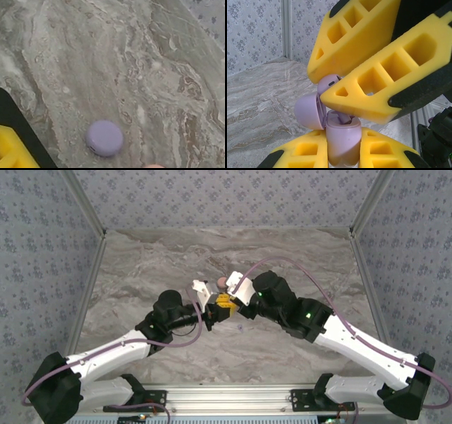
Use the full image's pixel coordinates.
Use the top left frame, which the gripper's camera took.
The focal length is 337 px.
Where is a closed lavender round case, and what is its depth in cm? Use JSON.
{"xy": [104, 137], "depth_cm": 43.0}
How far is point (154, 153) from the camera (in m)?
0.468
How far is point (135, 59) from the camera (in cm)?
54.9
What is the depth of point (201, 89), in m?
0.570
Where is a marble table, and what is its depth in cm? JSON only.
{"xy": [205, 93], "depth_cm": 56.9}
